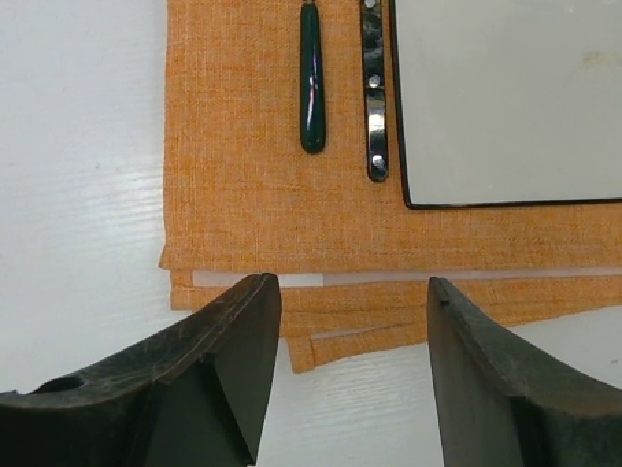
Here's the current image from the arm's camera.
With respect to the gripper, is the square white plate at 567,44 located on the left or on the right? That's right.
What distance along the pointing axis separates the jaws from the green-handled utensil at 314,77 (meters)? Close to 0.18 meters.
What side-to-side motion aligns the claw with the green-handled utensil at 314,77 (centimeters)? From here, 3 centimeters to the left.
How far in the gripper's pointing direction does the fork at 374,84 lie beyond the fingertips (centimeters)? The fork at 374,84: 18 centimeters.
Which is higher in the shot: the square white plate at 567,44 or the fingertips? The square white plate at 567,44 is higher in the shot.
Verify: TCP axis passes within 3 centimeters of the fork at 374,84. No.
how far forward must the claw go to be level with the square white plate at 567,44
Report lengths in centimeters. I'd say 21 centimeters.
